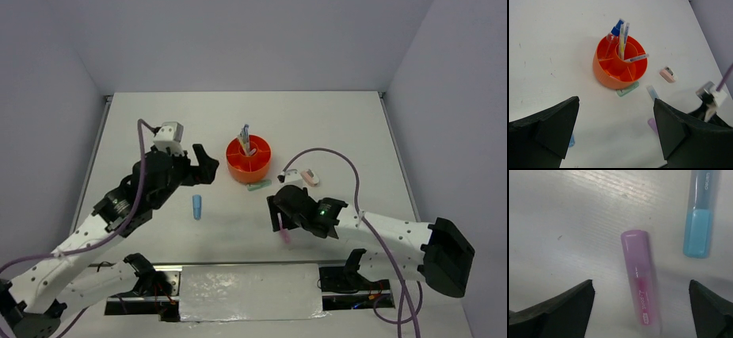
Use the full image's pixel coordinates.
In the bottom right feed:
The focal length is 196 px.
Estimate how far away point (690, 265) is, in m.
0.20
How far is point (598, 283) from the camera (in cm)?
21.5
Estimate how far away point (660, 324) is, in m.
0.21
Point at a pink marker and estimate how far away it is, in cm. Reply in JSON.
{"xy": [642, 281], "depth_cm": 19.4}
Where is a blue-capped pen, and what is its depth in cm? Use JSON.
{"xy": [701, 206], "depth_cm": 17.4}
